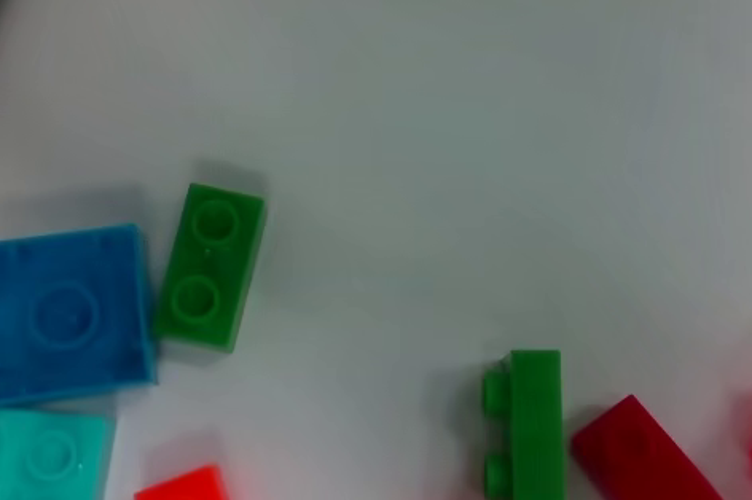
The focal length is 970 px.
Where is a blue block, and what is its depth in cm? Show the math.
Location: (61, 300)
Opposite edges: (51, 236), (71, 395)
Size in the image = sqrt((71 - 51)^2 + (395 - 236)^2) = 160 px
Actual size ≈ 3.1 cm
Distance from the camera = focal length * actual size / size in the image = 970 * 3.1 / 160 = 18.8 cm
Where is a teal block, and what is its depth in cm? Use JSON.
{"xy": [16, 486], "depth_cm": 18.2}
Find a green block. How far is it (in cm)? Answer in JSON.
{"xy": [526, 475], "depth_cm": 17.8}
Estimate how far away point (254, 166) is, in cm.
20.3
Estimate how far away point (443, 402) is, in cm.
19.4
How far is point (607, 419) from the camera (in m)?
0.186
